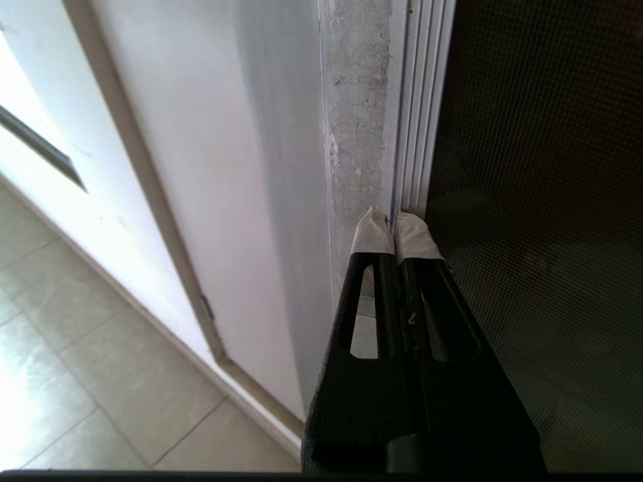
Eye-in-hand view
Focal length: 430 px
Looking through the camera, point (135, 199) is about 910 millimeters away.
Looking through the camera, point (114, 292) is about 1792 millimeters away.
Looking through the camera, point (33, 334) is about 1709 millimeters away.
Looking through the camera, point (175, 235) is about 974 millimeters away.
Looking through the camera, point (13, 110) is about 1627 millimeters away.
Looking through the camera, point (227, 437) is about 1367 millimeters away.
